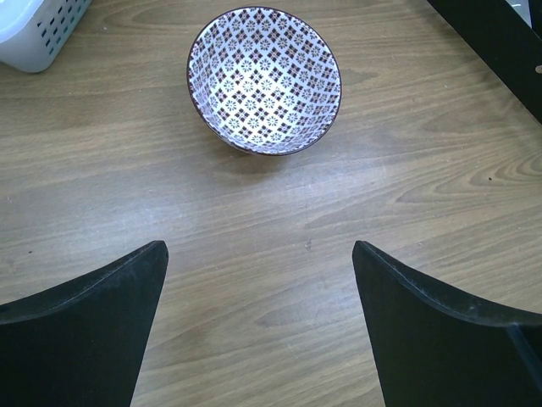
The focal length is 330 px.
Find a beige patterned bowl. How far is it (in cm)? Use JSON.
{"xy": [264, 76], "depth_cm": 29.4}
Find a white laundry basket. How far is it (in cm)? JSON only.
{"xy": [29, 38], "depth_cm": 21.1}
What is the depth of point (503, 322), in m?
0.061
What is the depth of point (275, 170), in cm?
30.0
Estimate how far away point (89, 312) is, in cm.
8.9
